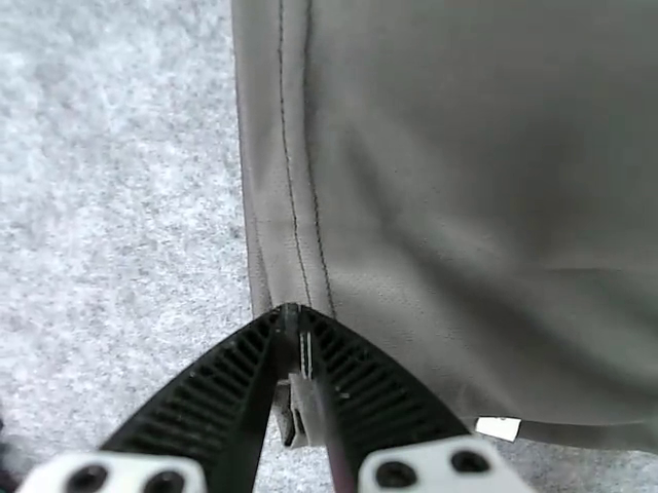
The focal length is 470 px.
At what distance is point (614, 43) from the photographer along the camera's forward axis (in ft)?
0.404

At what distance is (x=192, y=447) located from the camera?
0.266ft

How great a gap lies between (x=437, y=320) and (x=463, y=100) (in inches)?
2.77

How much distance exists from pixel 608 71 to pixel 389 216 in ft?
0.229

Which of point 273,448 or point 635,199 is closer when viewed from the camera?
point 635,199

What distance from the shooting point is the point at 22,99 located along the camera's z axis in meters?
0.127

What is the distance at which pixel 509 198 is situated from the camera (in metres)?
0.138

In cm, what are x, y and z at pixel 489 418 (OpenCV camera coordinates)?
(6.4, 6.5, 17.3)

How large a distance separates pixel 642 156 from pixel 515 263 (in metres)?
0.047

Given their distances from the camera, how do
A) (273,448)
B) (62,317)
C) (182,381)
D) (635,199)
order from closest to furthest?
1. (182,381)
2. (635,199)
3. (62,317)
4. (273,448)

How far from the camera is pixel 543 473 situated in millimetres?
205

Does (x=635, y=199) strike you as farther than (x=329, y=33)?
Yes

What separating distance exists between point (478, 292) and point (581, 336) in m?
0.040

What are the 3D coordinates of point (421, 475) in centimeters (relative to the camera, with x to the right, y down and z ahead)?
(1.6, 3.6, 7.2)

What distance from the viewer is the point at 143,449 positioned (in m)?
0.080

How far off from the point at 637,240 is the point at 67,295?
18.3 centimetres

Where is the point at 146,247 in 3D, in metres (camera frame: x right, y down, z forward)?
(-0.054, 0.002, 0.149)

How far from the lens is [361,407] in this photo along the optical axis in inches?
3.53

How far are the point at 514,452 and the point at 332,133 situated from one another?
159 mm

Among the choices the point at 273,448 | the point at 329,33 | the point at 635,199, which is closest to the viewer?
the point at 329,33

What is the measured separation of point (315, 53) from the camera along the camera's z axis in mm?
119

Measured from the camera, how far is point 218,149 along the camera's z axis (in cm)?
13.5

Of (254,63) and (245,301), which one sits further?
(245,301)
